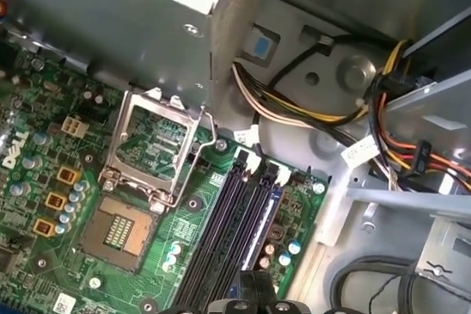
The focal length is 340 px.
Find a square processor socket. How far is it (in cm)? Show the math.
Location: (119, 232)
Edges: (89, 221), (147, 245)
Size in pixels = sqrt((147 - 89)**2 + (245 - 221)**2) = 63 px
Actual size ~ 4.1 cm
Distance from the camera = focal length * actual size / size in pixels = 340 * 4.1 / 63 = 22.1 cm
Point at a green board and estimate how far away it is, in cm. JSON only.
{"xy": [3, 114], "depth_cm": 21.9}
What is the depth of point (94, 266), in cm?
22.3
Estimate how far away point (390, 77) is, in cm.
17.5
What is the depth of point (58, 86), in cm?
22.1
